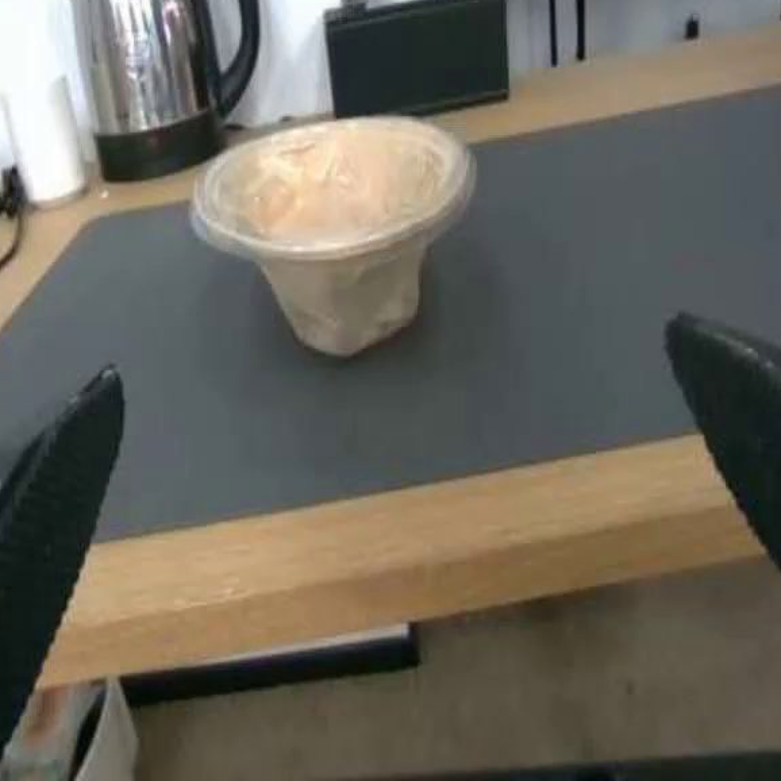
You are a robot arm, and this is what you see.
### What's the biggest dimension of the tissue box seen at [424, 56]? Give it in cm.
19.8

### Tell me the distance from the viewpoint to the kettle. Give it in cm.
71.1

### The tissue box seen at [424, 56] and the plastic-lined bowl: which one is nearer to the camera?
plastic-lined bowl

